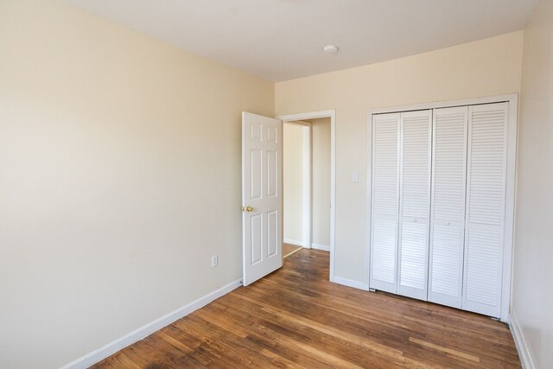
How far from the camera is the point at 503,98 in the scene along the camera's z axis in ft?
8.00

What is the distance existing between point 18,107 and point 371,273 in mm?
3340

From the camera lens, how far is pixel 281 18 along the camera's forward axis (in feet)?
6.89

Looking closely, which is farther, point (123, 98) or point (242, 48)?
point (242, 48)

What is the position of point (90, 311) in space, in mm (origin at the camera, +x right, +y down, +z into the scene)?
(-1343, 916, 2035)

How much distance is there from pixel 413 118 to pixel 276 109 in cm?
174

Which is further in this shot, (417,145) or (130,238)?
(417,145)

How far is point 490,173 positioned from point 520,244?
2.09ft

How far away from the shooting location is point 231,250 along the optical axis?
3.23 metres

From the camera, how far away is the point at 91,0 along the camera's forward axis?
1.83 metres

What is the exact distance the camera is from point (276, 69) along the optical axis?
324 cm

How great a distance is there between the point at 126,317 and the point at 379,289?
99.0 inches

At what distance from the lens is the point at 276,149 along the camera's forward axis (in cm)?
361

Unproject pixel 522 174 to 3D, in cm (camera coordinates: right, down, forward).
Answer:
(195, -8, 224)

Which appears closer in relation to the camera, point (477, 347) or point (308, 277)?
point (477, 347)

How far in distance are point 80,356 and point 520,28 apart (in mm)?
4187

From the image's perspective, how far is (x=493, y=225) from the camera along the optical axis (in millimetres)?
2525

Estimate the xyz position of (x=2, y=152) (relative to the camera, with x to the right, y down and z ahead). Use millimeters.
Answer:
(-1566, -183, 1611)

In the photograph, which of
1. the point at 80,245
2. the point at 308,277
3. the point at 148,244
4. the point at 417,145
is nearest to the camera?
the point at 80,245

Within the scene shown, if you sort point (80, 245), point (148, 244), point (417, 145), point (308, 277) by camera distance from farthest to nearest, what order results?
point (308, 277) > point (417, 145) > point (148, 244) > point (80, 245)

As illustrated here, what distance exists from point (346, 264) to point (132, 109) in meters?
2.75

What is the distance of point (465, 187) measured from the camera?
8.62ft

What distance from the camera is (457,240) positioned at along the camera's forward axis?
2.69 metres
